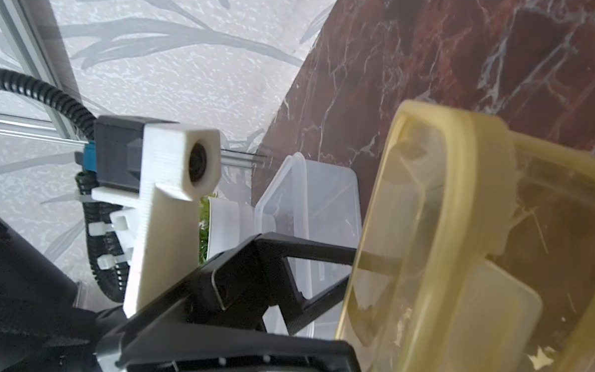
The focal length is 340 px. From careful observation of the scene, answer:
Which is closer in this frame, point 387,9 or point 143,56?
point 387,9

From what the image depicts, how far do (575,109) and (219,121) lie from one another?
0.74m

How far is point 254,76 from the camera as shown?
668mm

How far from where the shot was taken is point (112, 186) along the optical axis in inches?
6.62

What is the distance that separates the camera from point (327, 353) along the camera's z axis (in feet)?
0.38

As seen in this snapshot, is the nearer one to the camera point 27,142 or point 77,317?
point 77,317

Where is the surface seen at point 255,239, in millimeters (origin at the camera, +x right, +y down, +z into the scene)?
(-26, 34, 227)

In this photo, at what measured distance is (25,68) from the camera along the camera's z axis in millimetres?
604

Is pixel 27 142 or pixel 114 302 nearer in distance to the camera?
pixel 114 302

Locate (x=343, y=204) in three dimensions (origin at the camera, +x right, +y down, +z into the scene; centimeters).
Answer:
(4.9, 1.8, 33.5)

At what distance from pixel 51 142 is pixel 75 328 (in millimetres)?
794

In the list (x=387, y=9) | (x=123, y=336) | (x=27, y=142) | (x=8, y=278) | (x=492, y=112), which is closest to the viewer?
(x=123, y=336)

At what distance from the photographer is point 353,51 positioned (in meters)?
0.39

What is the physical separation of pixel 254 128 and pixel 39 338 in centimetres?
69.1

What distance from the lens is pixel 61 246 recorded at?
788 mm

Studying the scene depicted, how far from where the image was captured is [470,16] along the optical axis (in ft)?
0.73

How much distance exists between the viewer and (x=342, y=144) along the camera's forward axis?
0.40 m

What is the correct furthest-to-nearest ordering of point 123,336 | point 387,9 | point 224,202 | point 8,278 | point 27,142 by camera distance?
point 27,142
point 224,202
point 387,9
point 8,278
point 123,336

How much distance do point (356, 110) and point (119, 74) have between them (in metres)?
0.50

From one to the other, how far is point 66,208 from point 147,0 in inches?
19.52

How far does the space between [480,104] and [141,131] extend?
0.632 ft

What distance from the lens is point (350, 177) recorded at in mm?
351

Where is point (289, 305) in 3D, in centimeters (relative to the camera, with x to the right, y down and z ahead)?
(-0.4, 7.6, 22.5)
